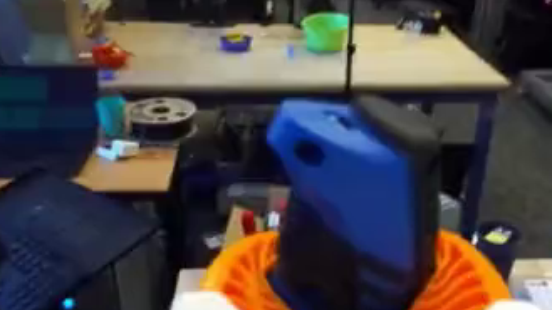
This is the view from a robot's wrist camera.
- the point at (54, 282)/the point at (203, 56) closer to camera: the point at (54, 282)
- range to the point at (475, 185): 8 feet
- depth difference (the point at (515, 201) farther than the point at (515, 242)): 6 feet
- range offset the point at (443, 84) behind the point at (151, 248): 1 foot
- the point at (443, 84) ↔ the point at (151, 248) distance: 4 feet
